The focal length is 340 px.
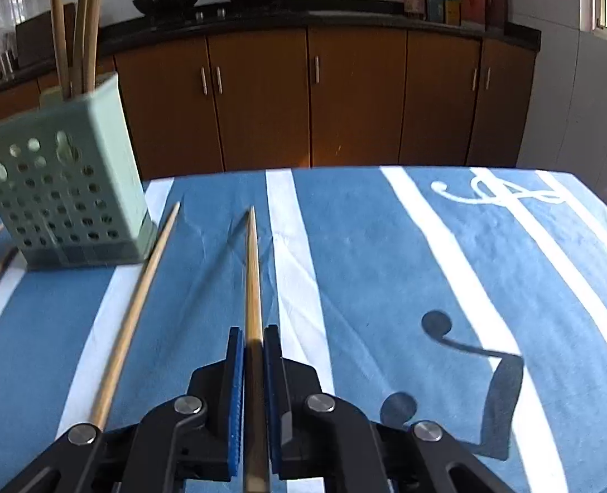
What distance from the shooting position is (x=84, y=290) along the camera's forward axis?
23.2 cm

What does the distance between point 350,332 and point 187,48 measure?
50.39 inches

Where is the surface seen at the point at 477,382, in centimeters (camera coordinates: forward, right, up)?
(18.1, 11.0, -8.1)

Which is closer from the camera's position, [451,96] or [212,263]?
[212,263]

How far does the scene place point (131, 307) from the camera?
8.72 inches

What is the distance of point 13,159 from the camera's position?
176 millimetres

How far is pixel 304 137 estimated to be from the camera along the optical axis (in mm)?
1423

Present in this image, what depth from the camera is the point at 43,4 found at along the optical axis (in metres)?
1.157

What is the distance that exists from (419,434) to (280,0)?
1670 millimetres

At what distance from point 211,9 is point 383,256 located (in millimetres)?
1535

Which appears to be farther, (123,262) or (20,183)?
(123,262)

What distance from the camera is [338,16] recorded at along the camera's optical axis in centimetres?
111.6

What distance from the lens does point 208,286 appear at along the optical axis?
0.241 metres

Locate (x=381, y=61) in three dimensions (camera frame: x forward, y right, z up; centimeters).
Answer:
(123.7, 33.9, 74.7)

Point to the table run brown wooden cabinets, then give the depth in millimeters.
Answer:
(317, 95), 1307 millimeters

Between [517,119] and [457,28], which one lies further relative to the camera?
[517,119]

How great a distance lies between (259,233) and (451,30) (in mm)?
1435

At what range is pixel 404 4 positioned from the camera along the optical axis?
1488 millimetres
